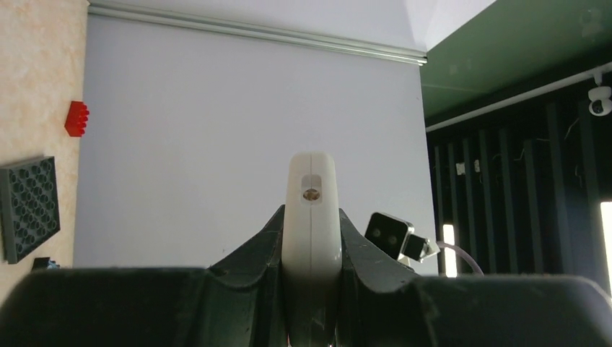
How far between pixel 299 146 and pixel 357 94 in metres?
0.255

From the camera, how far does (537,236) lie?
1809 mm

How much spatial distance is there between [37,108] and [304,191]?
1.902ft

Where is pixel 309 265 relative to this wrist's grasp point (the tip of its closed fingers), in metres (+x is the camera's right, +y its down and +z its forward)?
(0.000, 0.006, -0.065)

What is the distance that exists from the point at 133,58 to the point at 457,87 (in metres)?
1.815

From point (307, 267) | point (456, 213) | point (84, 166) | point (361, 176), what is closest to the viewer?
point (307, 267)

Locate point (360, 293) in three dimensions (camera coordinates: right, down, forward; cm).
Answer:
(1.1, 2.6, 6.7)

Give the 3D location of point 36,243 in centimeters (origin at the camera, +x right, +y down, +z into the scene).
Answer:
(-41.3, 10.5, 46.4)

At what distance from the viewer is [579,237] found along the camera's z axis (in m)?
1.640

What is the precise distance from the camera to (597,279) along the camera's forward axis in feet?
5.219

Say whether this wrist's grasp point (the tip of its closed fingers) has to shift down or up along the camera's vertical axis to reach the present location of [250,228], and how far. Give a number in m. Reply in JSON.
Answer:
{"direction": "down", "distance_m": 0.120}

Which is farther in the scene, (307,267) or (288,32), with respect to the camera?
(288,32)

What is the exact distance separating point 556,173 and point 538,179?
133 mm

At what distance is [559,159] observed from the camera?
5.532 ft

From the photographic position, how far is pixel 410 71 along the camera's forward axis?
103.0 cm

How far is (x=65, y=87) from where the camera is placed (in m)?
0.575

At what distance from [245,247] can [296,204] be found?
0.067 feet

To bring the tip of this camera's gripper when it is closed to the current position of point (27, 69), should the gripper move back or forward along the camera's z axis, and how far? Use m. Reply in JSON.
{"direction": "forward", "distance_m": 0.305}

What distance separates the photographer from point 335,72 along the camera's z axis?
936 millimetres

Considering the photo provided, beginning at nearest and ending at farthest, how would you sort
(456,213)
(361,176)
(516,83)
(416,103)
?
(361,176) → (416,103) → (516,83) → (456,213)

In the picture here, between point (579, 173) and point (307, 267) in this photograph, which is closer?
point (307, 267)

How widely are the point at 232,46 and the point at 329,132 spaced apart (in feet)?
1.160

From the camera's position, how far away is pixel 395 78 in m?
1.007

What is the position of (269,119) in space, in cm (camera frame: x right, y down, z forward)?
(-11.3, -14.6, 84.8)

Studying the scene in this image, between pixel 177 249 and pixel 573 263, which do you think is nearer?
pixel 177 249

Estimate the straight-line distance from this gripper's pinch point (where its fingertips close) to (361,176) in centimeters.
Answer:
78.2

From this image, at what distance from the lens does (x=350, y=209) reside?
891mm
